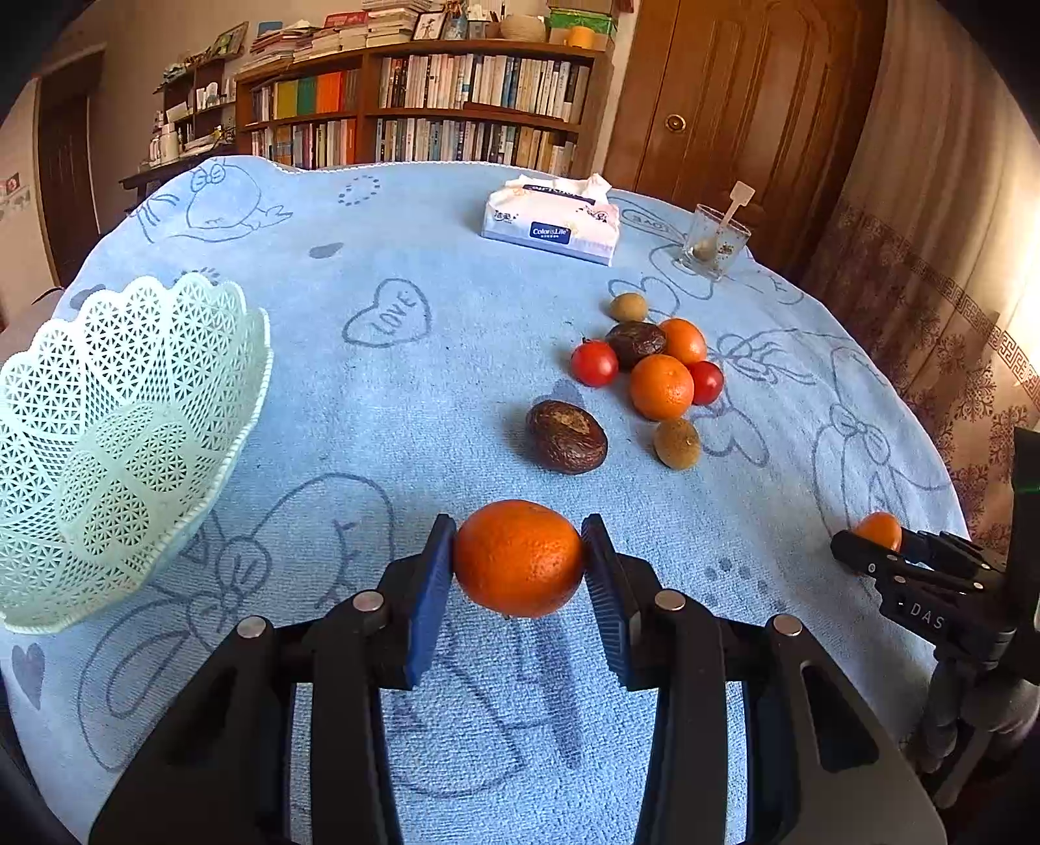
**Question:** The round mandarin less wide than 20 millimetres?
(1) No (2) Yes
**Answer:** 1

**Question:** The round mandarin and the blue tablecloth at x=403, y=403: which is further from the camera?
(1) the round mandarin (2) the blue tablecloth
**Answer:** 2

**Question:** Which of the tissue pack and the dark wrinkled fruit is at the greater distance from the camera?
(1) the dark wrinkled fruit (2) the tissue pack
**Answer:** 2

